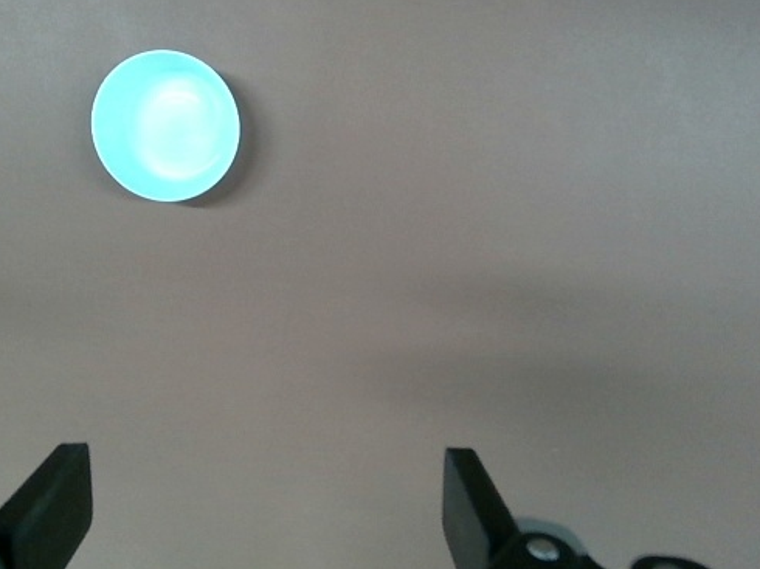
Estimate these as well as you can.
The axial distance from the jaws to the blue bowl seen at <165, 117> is 36.9 cm.
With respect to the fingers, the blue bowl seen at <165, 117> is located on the left.
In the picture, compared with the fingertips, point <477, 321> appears higher.
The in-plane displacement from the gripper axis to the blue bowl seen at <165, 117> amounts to 11.2 cm to the left and 12.6 cm up.
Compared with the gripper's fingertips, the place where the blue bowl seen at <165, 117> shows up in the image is higher.
